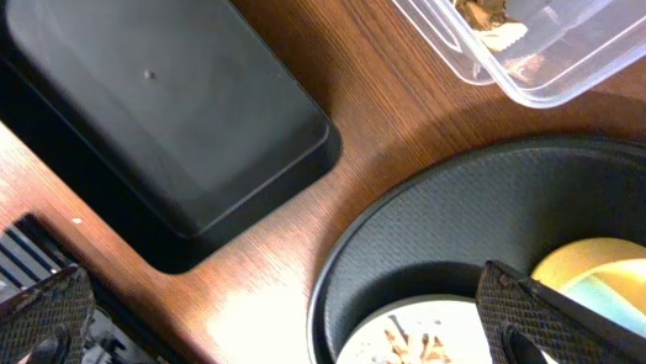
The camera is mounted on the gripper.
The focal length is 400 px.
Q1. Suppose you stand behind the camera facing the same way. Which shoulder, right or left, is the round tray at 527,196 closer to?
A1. right

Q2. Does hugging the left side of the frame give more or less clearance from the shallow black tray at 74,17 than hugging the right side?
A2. less

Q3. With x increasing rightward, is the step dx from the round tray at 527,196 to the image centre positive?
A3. no

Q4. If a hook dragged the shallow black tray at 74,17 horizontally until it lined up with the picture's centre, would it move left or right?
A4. right

